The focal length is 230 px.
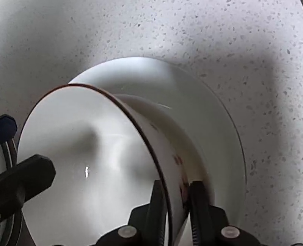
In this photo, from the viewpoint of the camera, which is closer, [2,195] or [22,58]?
[2,195]

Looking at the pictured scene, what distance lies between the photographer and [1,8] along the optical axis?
0.388 meters

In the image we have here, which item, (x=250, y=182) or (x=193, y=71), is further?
(x=193, y=71)

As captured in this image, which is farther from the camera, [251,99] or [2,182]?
[251,99]

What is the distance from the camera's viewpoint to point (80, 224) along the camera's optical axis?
145 mm

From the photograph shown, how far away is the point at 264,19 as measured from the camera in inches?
7.06

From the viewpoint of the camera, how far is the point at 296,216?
14.0 cm

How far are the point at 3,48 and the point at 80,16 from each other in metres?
0.183

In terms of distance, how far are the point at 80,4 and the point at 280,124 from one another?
0.277 meters

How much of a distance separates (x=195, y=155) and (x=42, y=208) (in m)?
0.112

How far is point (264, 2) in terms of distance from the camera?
0.597 ft

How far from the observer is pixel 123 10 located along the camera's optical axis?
0.241 metres

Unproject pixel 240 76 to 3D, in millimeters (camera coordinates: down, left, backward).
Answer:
(-39, -72, -179)

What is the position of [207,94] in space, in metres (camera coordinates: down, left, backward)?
(-0.017, -0.033, -0.133)

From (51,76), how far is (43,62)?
0.032m

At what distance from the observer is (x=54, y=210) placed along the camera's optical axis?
0.145 meters

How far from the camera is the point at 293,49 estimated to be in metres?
0.165

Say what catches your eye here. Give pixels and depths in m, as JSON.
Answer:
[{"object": "white plate", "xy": [213, 116], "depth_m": 0.130}]
